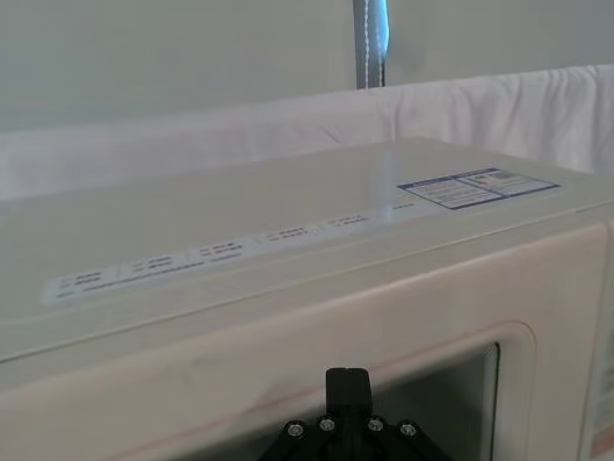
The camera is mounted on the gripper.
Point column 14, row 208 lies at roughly 0.377 metres from the camera.
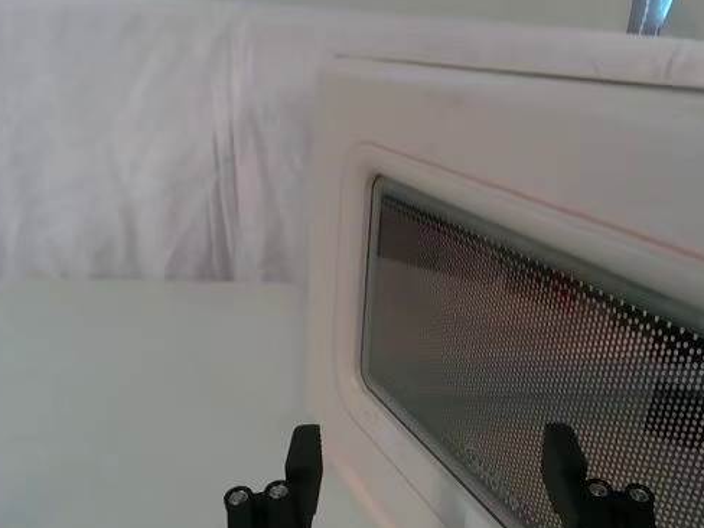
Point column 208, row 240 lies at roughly 0.714 metres from the camera.
